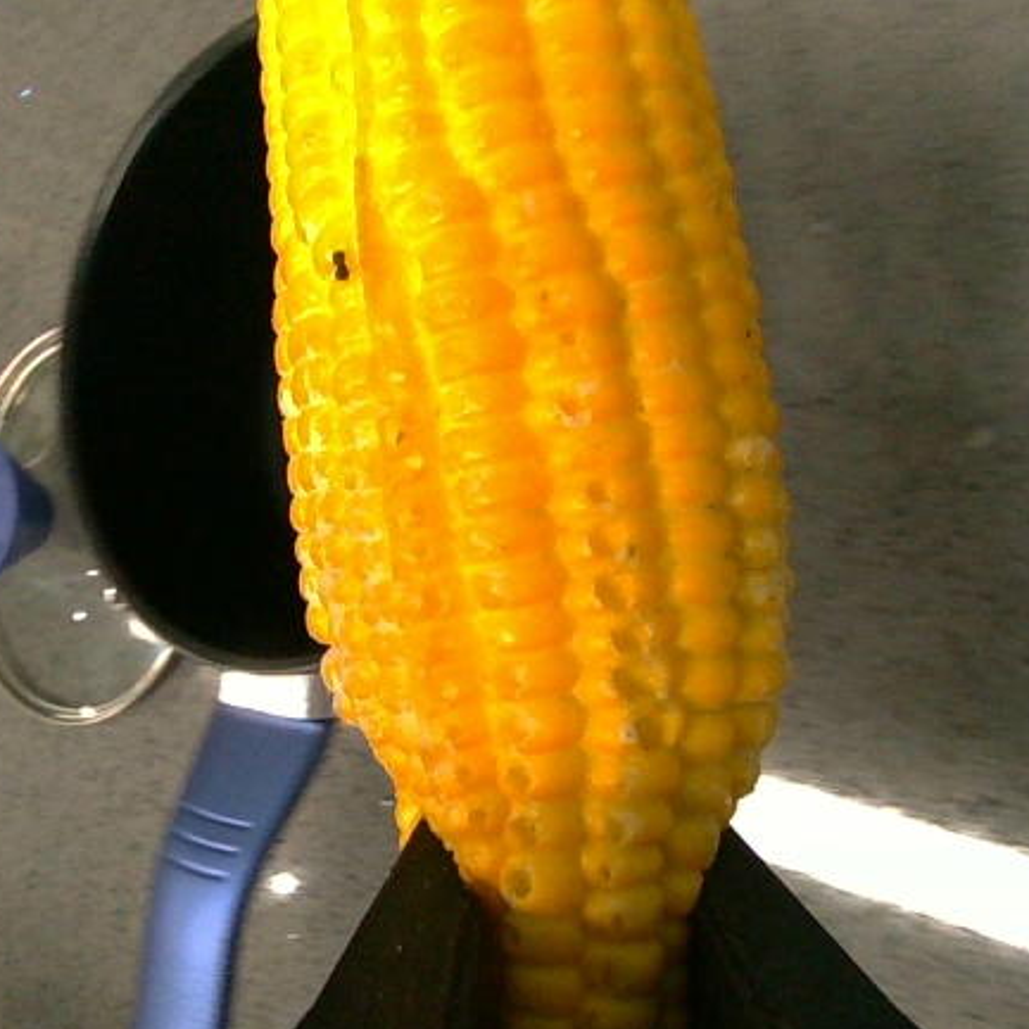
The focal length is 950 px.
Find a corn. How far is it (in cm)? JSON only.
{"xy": [531, 409], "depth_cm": 7.6}
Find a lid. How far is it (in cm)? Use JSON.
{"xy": [65, 642], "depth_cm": 40.6}
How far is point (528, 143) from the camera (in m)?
0.077
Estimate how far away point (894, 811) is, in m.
0.236
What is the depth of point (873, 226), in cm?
24.1
